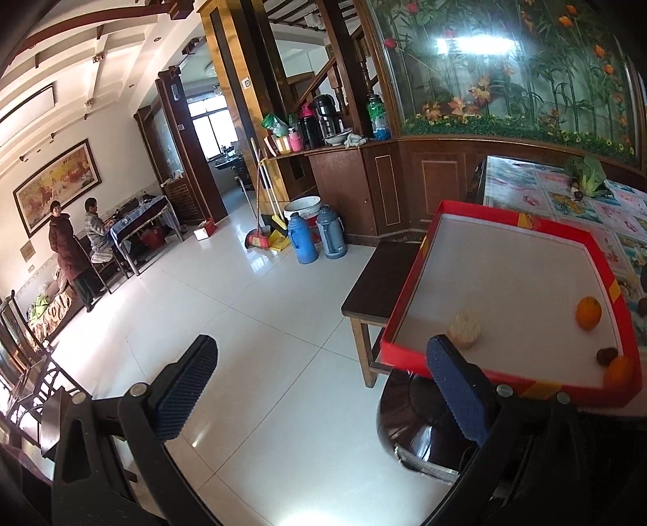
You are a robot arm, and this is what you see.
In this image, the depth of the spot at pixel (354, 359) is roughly 1.04 metres.
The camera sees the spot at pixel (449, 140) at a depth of 1.15 metres.
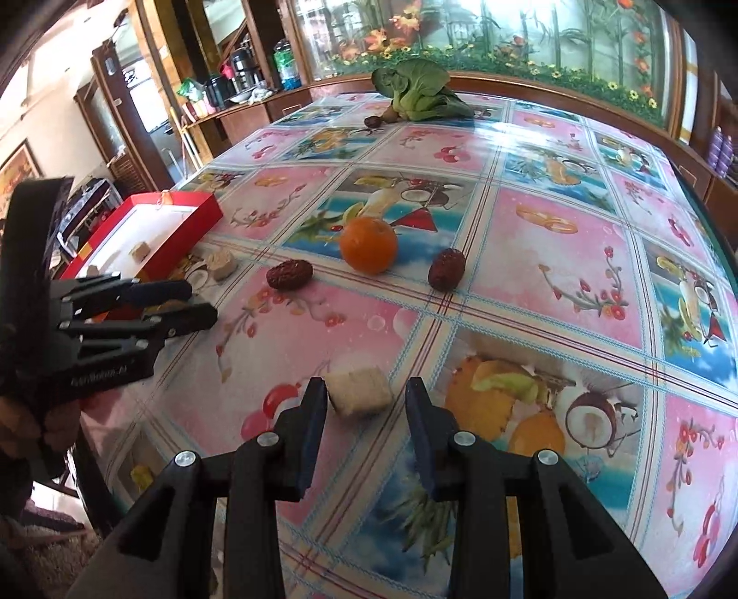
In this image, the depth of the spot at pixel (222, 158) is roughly 0.39 metres.
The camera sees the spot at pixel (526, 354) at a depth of 0.13 metres.
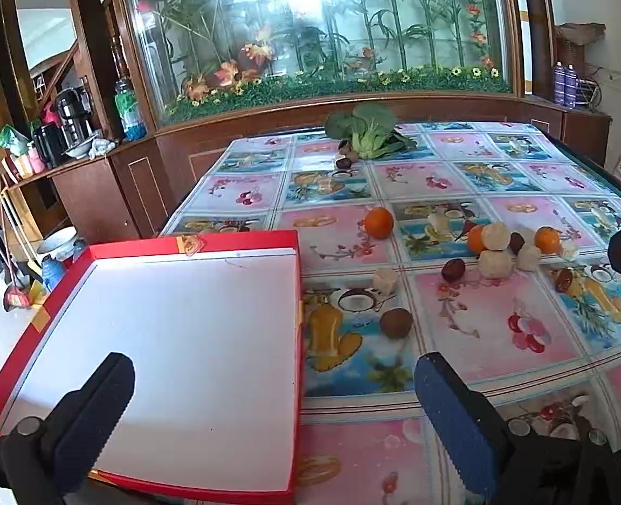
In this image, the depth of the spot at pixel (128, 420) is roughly 0.19 metres.
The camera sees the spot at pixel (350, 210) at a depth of 0.43 metres.
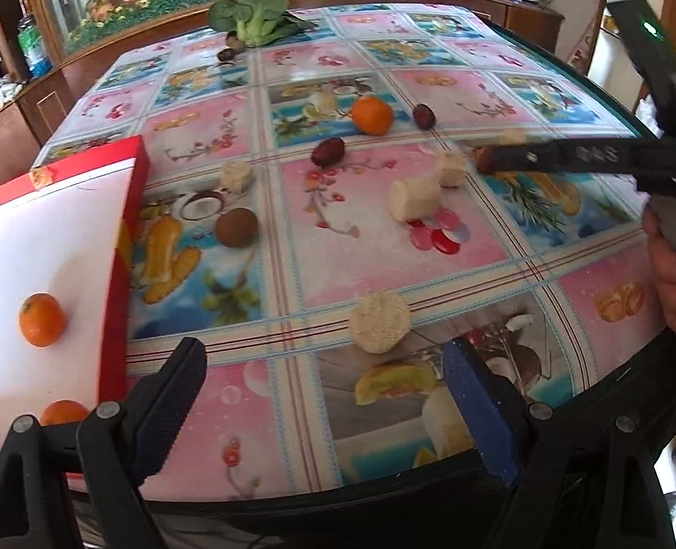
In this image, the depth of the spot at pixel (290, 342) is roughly 0.16 metres.
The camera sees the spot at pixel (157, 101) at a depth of 0.33 metres.
